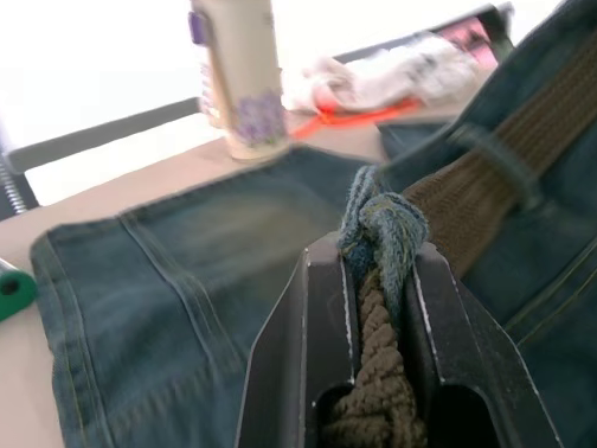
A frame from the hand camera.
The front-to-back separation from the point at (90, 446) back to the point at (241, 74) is 24.8 cm.
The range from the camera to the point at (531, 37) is 14.2 cm.
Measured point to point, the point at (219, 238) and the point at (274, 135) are 18.0 cm apart.
